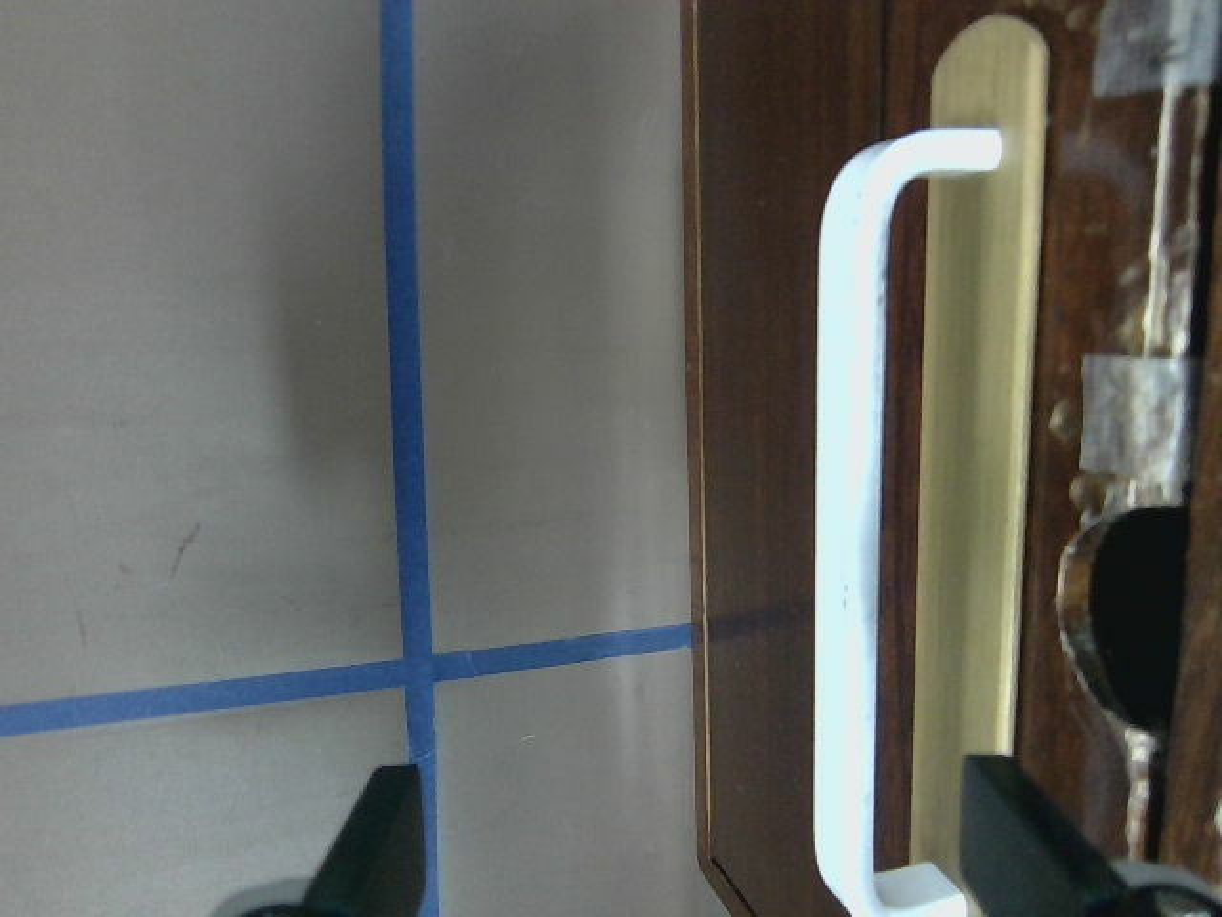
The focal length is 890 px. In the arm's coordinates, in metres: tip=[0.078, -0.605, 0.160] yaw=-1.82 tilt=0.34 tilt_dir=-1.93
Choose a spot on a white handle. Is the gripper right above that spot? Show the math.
White handle: pixel (867, 186)
Going straight down, the gripper lands at: (501, 560)
Offset right in the picture ≈ 0.038 m
Offset up in the picture ≈ 0.105 m
Picture right, in the arm's axes = (cos(yaw), sin(yaw)) = (cos(-1.82), sin(-1.82)) = (-0.247, -0.969)
Picture up, in the arm's axes = (-sin(yaw), cos(yaw)) = (0.969, -0.247)
Move = offset right × picture right + offset up × picture up = 0.038 × (-0.247, -0.969) + 0.105 × (0.969, -0.247) = (0.092, -0.063) m
Target = tip + move = (0.078, -0.605) + (0.092, -0.063) = (0.170, -0.668) m
Length of the move = √(0.092² + (-0.063)²) = 0.112 m
Lined up (within 0.02 m)? 0.112 ≥ 0.02, so no
